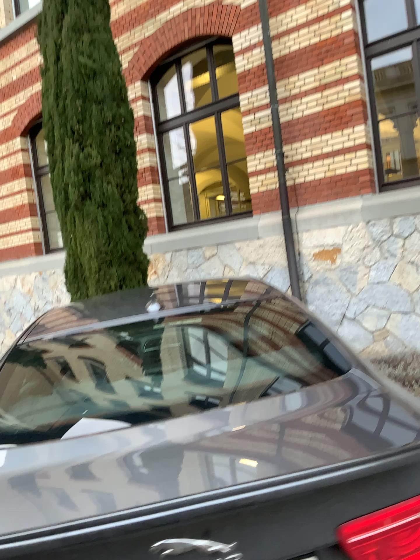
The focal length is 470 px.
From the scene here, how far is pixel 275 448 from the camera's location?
41.0 inches

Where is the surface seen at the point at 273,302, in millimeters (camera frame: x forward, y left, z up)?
(1866, -258, -112)

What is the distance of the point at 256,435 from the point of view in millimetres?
1084

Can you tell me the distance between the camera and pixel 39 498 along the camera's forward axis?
98 cm

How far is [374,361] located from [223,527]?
149 inches

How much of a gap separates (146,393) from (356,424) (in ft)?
2.00

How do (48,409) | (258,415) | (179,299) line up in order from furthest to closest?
(179,299)
(48,409)
(258,415)

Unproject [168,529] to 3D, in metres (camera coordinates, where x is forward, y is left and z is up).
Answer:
(0.85, 0.07, -0.47)

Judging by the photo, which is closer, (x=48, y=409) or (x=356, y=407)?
(x=356, y=407)

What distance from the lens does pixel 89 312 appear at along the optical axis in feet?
6.50

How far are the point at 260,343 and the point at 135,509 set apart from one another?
3.04 ft

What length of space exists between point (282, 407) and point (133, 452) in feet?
1.34

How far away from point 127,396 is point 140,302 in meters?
0.60

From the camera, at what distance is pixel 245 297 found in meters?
1.88

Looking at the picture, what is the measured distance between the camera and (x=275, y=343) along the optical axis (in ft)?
5.64

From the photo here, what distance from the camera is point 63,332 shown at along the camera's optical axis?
1.85 meters

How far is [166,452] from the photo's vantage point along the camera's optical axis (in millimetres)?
1080

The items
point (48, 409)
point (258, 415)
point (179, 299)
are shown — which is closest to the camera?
point (258, 415)

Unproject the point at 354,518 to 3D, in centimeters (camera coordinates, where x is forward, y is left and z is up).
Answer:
(94, -29, -49)

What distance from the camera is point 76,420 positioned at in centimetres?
132

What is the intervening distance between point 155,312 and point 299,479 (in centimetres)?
106
